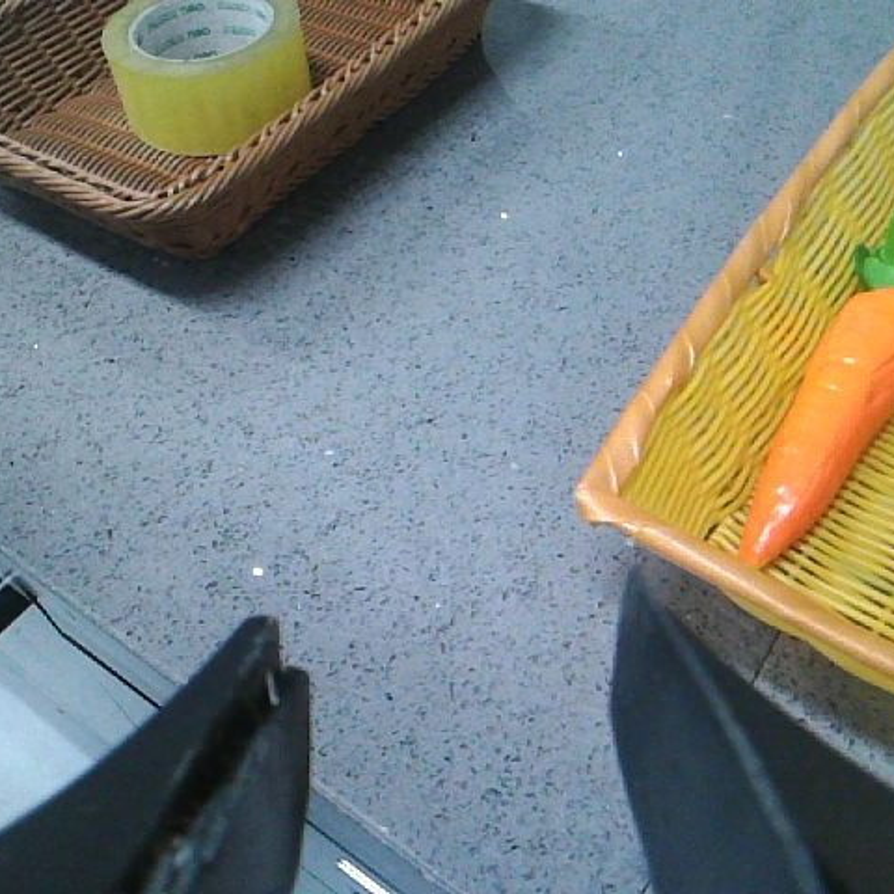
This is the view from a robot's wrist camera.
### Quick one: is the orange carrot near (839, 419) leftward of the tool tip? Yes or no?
No

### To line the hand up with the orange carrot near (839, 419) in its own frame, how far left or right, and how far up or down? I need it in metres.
0.146 m right, then 0.048 m down

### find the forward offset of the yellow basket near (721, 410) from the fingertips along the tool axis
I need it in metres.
Approximately 0.226 m

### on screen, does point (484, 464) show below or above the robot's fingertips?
Above

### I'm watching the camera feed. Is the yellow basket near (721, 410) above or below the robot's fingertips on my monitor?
Above

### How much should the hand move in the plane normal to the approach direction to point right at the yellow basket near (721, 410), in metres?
0.102 m right, then 0.044 m down

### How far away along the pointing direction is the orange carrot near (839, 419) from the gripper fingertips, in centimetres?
Approximately 22.6 cm

